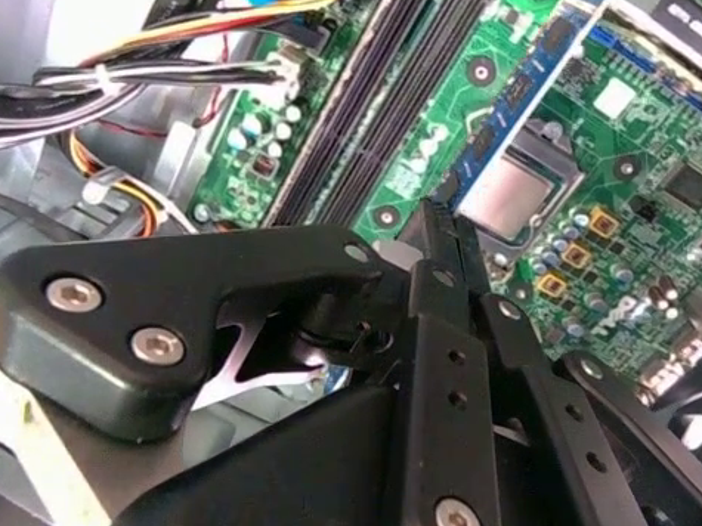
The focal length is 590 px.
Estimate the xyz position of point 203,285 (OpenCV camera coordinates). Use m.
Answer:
(-0.022, 0.003, 0.090)

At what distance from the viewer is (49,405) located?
7.5 cm

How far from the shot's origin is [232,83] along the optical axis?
0.208 metres

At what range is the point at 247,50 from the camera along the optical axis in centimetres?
24.9

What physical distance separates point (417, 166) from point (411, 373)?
175mm

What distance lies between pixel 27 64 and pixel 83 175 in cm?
6.9

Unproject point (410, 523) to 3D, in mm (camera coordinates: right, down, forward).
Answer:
(6, 28, 62)

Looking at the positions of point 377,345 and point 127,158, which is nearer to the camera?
point 377,345

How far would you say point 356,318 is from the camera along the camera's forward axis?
0.115 m

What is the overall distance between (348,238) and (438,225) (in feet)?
0.135

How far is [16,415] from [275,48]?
0.628 feet

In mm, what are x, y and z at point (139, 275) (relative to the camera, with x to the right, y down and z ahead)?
(-30, 2, 86)

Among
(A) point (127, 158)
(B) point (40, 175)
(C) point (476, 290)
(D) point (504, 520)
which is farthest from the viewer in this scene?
(A) point (127, 158)

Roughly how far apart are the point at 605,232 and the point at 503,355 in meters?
0.166

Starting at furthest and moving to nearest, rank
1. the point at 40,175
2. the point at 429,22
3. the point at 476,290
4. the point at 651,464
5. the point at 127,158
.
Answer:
the point at 127,158, the point at 40,175, the point at 429,22, the point at 476,290, the point at 651,464

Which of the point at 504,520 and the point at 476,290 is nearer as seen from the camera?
the point at 504,520

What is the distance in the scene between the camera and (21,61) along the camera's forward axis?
0.274m

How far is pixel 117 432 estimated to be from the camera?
0.241 feet

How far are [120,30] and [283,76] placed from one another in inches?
3.59

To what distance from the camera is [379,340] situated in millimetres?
114

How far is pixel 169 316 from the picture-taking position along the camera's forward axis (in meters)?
0.081

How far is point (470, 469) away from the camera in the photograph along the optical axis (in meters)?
0.072

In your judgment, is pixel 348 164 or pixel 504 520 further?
pixel 348 164
